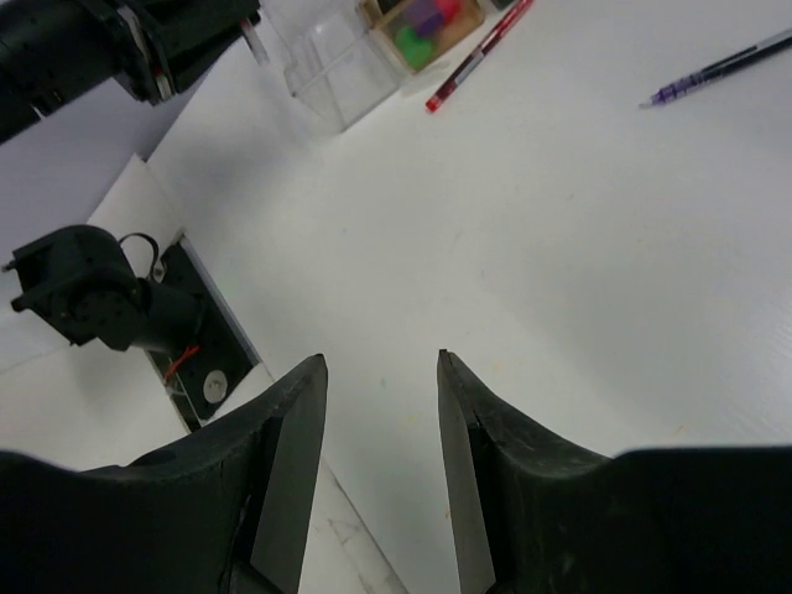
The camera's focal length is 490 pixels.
> How far into the scene is the red pen near column 504, row 25, counting from the camera? Answer in a sentence.
I'd say 37.3 centimetres.
> Where does the red pen near column 504, row 25 sit, left or right, with respect to the gripper? Tell me briefly.
My answer: right.
